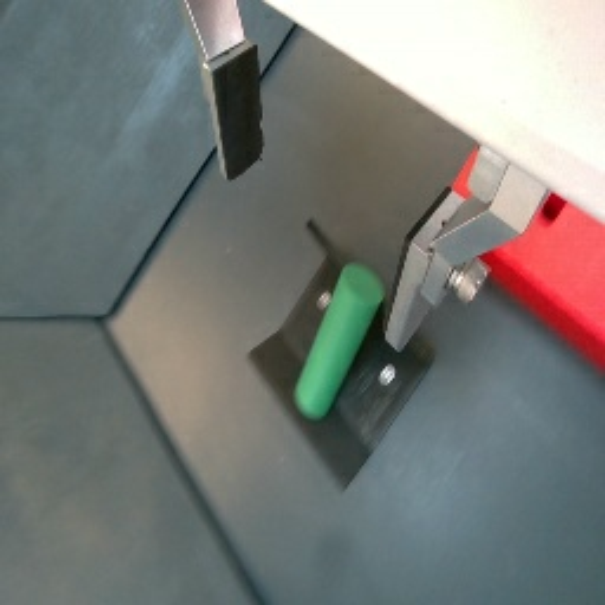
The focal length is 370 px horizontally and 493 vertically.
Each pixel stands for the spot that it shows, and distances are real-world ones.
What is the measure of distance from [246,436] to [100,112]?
0.960 feet

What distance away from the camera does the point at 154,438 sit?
1.255ft

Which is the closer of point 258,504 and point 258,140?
point 258,140

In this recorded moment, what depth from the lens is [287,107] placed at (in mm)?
396

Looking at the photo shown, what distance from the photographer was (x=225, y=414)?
1.222 ft

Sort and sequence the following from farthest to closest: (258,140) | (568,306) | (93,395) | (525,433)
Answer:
1. (93,395)
2. (525,433)
3. (568,306)
4. (258,140)

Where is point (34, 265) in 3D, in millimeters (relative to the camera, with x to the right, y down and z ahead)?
(-290, -30, 405)

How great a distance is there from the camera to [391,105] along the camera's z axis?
14.10 inches

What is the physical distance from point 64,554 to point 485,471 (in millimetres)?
355

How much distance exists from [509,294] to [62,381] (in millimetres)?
440

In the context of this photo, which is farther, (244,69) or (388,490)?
(388,490)

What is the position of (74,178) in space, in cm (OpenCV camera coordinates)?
(-23.7, -10.0, 39.2)

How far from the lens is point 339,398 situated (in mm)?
330

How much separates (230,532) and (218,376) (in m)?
0.114

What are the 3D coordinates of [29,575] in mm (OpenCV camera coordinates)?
(-219, 169, 301)

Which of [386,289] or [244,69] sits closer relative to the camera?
[244,69]

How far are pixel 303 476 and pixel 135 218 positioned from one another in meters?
0.277

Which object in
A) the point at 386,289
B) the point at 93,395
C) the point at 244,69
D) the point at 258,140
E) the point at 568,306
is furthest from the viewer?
the point at 93,395

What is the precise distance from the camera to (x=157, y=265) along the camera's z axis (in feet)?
1.393

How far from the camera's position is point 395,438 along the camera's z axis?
31.7cm

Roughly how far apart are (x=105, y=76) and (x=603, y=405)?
1.619ft

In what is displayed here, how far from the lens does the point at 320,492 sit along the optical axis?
0.331 meters

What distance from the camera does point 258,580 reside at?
339 millimetres
